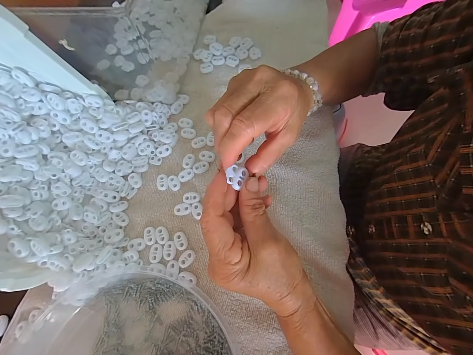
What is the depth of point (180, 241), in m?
0.259
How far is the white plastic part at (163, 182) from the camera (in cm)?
28.9
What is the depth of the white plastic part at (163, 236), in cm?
26.3
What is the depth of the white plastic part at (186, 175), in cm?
29.0
